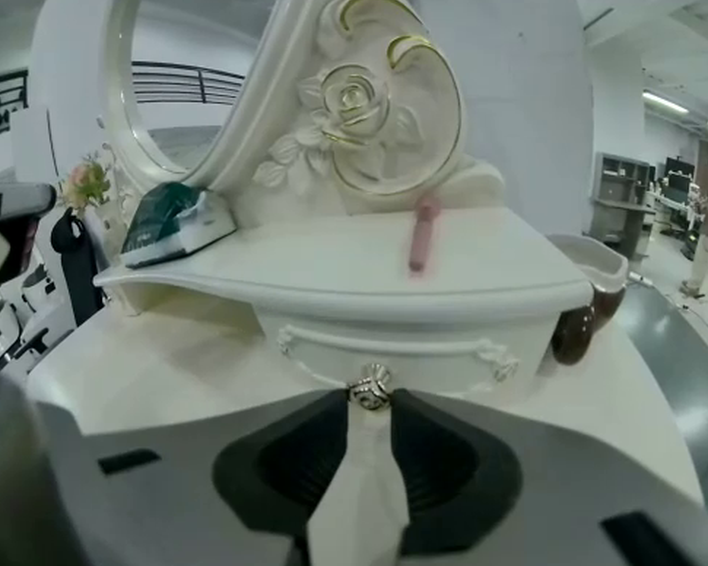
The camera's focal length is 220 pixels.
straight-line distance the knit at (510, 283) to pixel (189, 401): not visible
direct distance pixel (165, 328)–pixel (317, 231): 28.7cm
